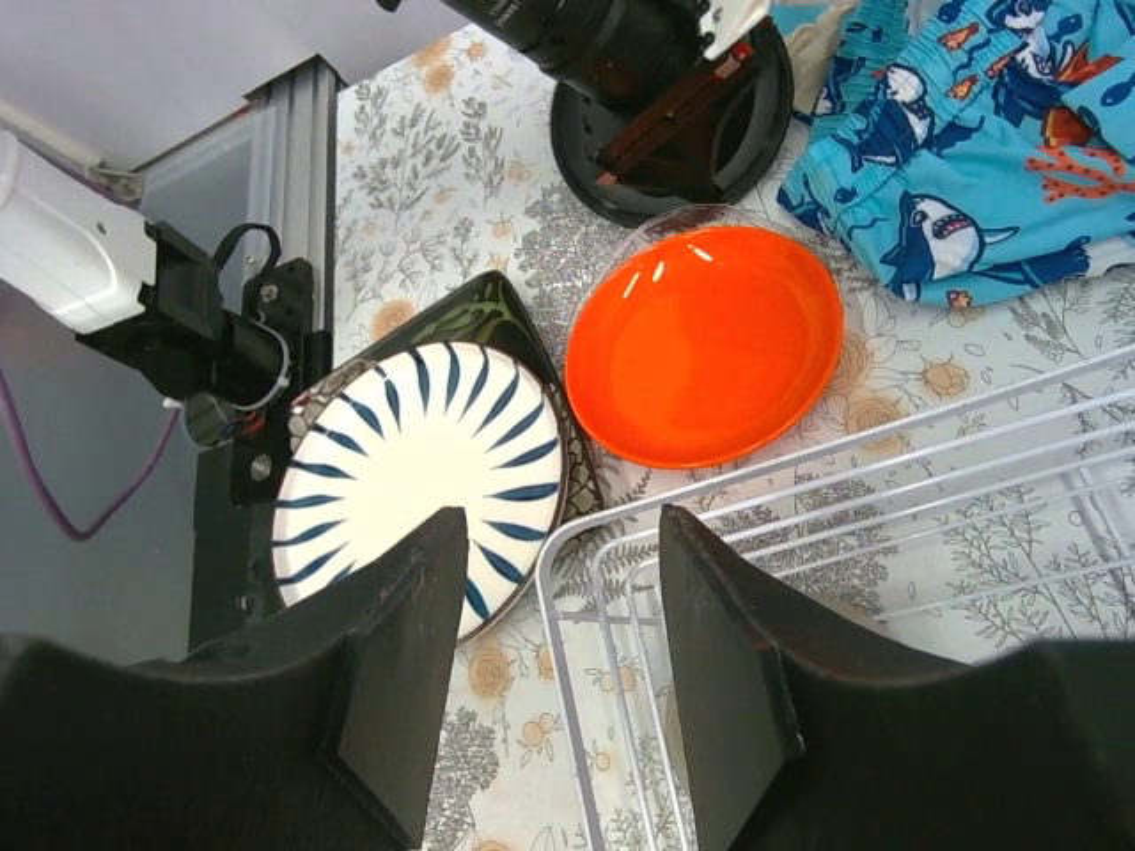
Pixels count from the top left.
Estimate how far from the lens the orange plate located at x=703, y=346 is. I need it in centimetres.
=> Estimated at 38.7cm.
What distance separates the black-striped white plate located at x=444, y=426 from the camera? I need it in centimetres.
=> 43.6cm from the camera.
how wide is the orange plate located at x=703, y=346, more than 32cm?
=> No
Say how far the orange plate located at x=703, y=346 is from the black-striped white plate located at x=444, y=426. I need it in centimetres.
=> Best guess: 16.6cm.
